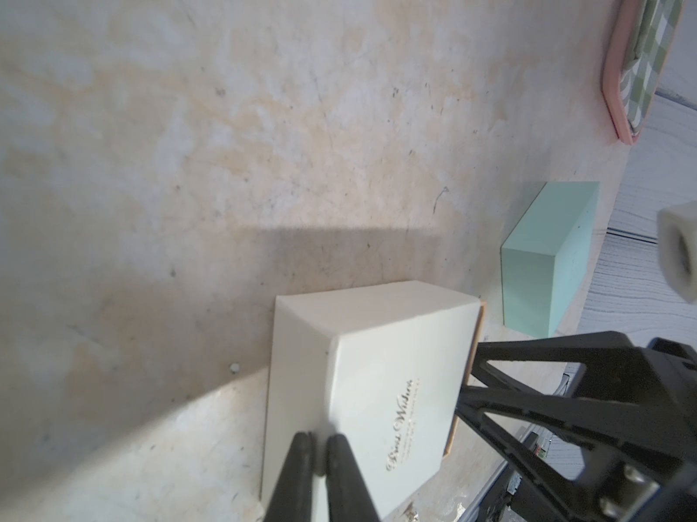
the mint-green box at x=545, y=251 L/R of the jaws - Right.
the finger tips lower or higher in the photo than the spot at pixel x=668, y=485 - Higher.
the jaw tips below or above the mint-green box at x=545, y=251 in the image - Below.
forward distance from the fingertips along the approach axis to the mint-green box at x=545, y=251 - 0.13 m.
